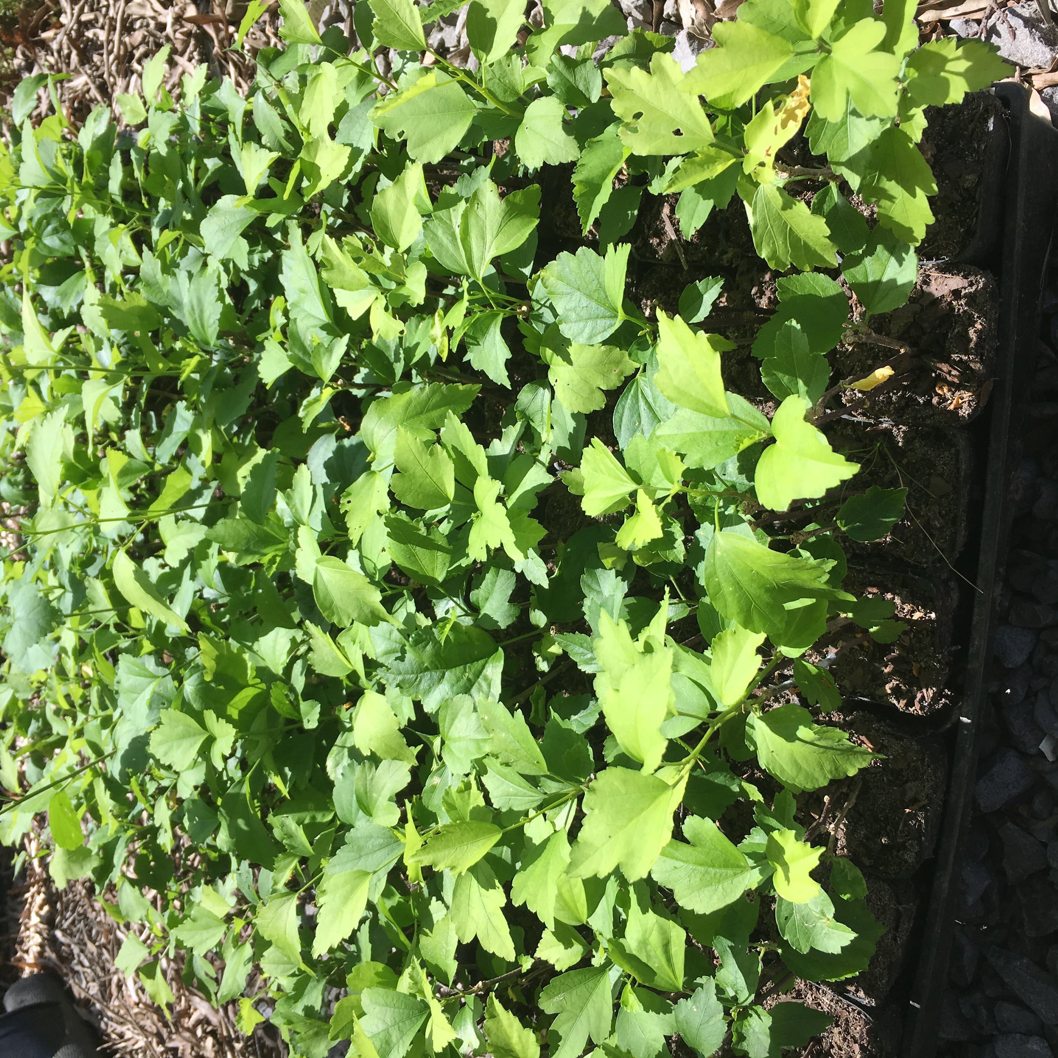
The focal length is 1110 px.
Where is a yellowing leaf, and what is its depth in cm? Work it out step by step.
Pixel: (798, 460)
Endpoints: (788, 507), (805, 401)
Size in pixels = √((805 - 788)² + (507 - 401)²) = 107 px
Actual size ≈ 3.6 cm
Depth = focal length · actual size / size in pixels = 1110 · 3.6 / 107 = 37.3 cm
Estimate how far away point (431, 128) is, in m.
0.511
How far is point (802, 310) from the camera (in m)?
0.431
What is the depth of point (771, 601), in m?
0.399
